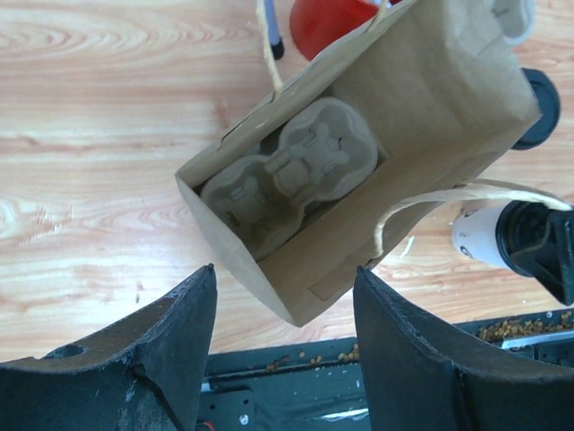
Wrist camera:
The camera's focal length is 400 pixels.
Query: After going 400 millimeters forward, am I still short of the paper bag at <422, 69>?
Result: No.
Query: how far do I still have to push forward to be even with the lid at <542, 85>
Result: It's 314 millimeters.
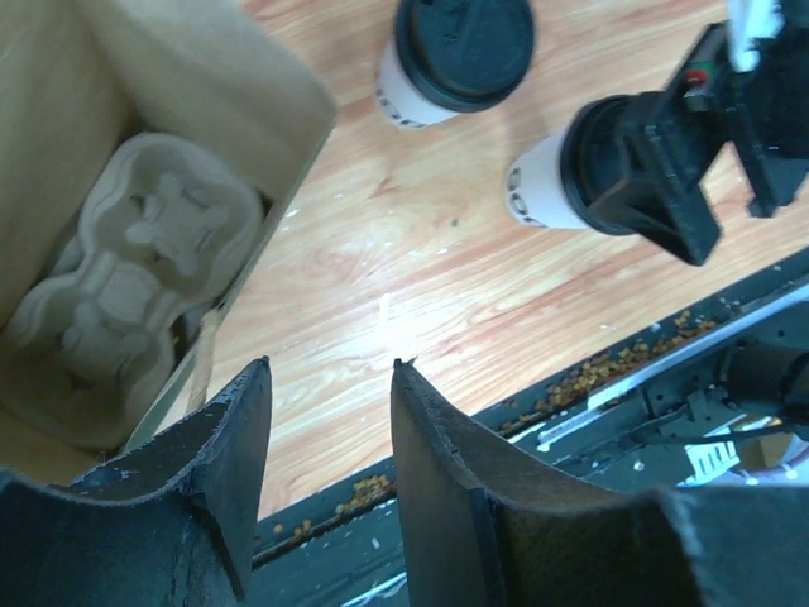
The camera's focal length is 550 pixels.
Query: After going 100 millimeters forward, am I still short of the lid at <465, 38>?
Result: Yes.
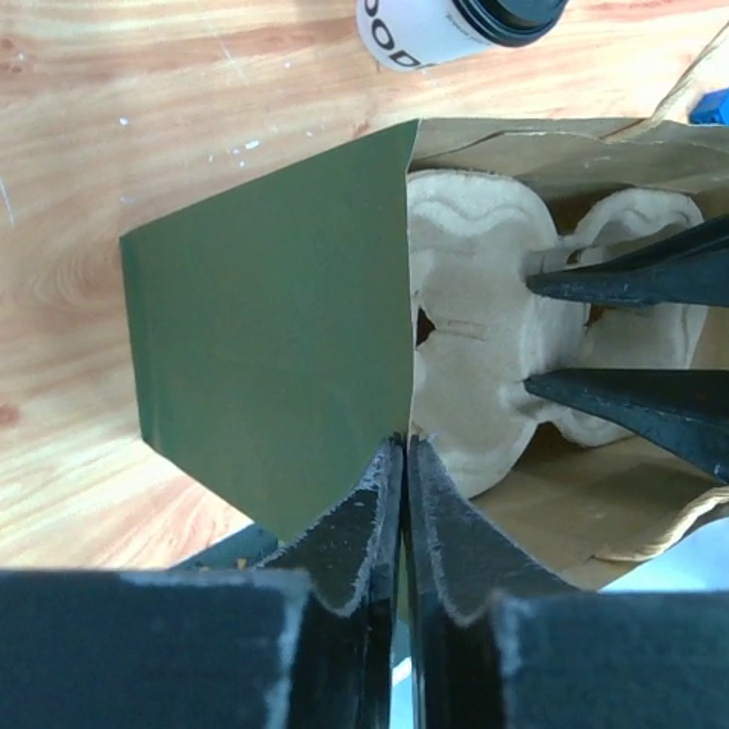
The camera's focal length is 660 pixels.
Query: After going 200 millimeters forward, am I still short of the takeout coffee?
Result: Yes.
